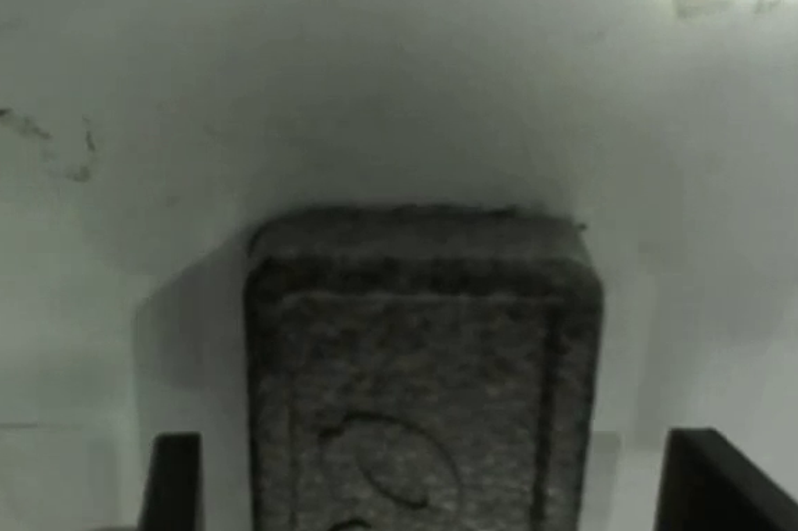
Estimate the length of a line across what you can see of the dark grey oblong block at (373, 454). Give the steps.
Real size: about 5.0 cm
Opposite edges: (250, 454), (585, 454)
Size in the image = 585 - 250 = 335 px
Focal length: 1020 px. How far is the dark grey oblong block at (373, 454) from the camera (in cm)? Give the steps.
Depth = focal length * real size / size in the image = 1020 * 5.0 / 335 = 15.2 cm
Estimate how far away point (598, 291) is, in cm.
14.4
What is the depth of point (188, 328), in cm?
18.2
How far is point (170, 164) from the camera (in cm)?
17.2
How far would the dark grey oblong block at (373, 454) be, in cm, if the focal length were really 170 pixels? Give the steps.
Depth = focal length * real size / size in the image = 170 * 5.0 / 335 = 2.5 cm
